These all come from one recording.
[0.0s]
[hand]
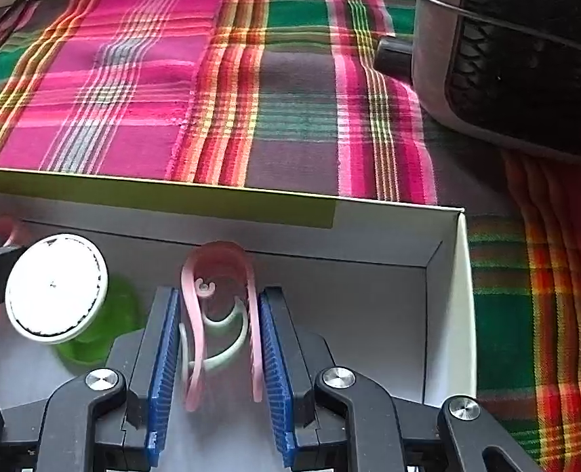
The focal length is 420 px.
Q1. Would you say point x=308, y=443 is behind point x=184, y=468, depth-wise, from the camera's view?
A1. no

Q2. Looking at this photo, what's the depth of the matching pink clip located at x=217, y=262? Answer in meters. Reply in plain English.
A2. The camera is separated from the matching pink clip located at x=217, y=262 by 0.127 m.

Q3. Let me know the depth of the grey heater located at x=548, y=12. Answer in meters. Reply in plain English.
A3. Measured from the camera, the grey heater located at x=548, y=12 is 0.107 m away.

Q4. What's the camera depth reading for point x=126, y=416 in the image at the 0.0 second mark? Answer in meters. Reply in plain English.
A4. Point x=126, y=416 in the image at the 0.0 second mark has a depth from the camera of 0.072 m.

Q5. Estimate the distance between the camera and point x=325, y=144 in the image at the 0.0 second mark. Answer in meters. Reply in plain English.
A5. Point x=325, y=144 in the image at the 0.0 second mark is at a depth of 0.174 m.

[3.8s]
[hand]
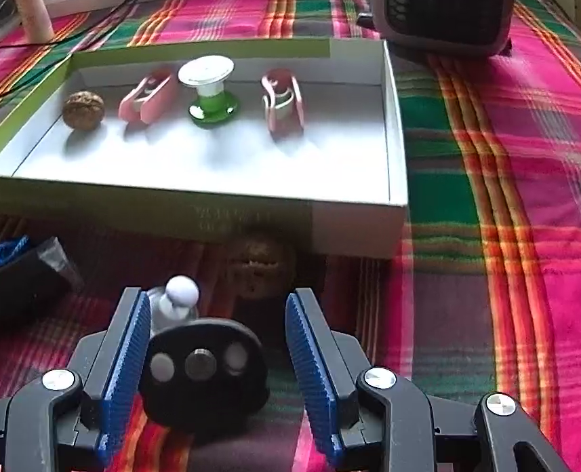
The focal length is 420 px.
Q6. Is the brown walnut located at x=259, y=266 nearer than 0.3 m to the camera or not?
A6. yes

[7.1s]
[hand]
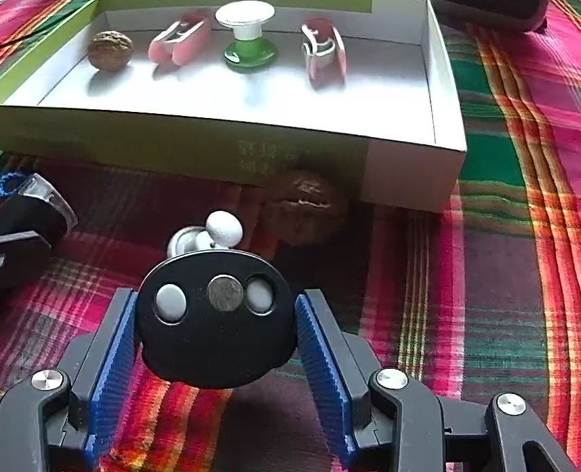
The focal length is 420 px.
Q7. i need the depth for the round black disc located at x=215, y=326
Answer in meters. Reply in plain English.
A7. Relative to the camera, the round black disc located at x=215, y=326 sits at a depth of 0.114 m.

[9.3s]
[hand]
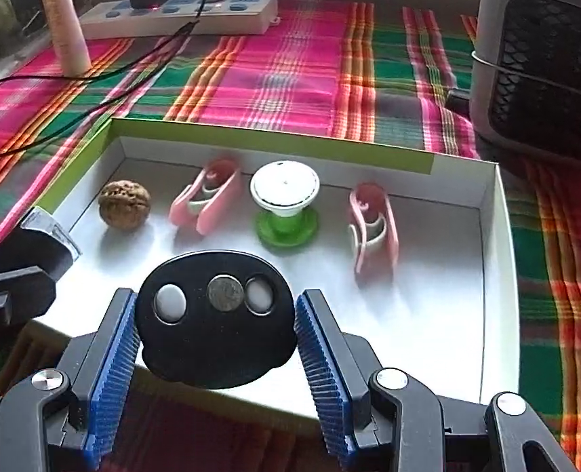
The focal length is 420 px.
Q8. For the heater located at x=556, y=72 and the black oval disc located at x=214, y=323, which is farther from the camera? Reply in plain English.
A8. Of the heater located at x=556, y=72 and the black oval disc located at x=214, y=323, the one farther from the camera is the heater.

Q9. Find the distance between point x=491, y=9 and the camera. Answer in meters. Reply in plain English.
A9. Along the camera's viewing axis, point x=491, y=9 is 0.208 m out.

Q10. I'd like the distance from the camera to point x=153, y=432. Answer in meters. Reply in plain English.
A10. From where the picture was taken, point x=153, y=432 is about 0.159 m away.

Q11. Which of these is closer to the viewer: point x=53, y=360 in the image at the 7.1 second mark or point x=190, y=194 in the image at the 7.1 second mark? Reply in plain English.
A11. Comparing point x=53, y=360 in the image at the 7.1 second mark and point x=190, y=194 in the image at the 7.1 second mark, the smaller distance from the camera belongs to point x=53, y=360 in the image at the 7.1 second mark.

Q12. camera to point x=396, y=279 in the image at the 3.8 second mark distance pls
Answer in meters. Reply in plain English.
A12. The distance from the camera to point x=396, y=279 in the image at the 3.8 second mark is 0.181 m.

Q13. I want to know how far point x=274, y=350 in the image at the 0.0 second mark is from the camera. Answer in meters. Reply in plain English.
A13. Point x=274, y=350 in the image at the 0.0 second mark lies at roughly 0.094 m from the camera.

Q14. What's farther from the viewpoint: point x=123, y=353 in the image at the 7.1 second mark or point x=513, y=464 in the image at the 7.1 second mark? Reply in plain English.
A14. Seen from the camera, of point x=123, y=353 in the image at the 7.1 second mark and point x=513, y=464 in the image at the 7.1 second mark the further one is point x=123, y=353 in the image at the 7.1 second mark.

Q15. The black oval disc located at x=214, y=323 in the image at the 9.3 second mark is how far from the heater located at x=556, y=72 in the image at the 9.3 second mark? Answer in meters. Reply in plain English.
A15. A straight line from the heater located at x=556, y=72 in the image at the 9.3 second mark to the black oval disc located at x=214, y=323 in the image at the 9.3 second mark would be 0.244 m long.

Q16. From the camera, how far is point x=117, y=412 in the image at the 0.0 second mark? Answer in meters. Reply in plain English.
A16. The scene depth at point x=117, y=412 in the image at the 0.0 second mark is 0.073 m.

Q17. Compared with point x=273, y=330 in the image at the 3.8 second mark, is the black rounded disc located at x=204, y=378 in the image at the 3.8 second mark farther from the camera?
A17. no

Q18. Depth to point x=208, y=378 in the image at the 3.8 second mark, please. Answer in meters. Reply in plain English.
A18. Seen from the camera, point x=208, y=378 in the image at the 3.8 second mark lies at a depth of 0.133 m.

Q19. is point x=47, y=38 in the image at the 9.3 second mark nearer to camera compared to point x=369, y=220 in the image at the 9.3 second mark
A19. no

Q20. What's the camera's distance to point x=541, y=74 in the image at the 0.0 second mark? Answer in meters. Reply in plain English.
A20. Seen from the camera, point x=541, y=74 in the image at the 0.0 second mark lies at a depth of 0.127 m.

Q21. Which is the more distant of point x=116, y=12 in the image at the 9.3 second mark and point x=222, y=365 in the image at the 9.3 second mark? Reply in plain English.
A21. In terms of distance to the camera, between point x=116, y=12 in the image at the 9.3 second mark and point x=222, y=365 in the image at the 9.3 second mark the larger belongs to point x=116, y=12 in the image at the 9.3 second mark.

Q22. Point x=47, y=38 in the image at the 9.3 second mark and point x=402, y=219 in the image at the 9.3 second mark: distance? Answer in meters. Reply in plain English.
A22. Point x=47, y=38 in the image at the 9.3 second mark and point x=402, y=219 in the image at the 9.3 second mark are 0.545 m apart.

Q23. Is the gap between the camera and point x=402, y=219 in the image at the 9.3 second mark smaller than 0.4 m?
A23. yes

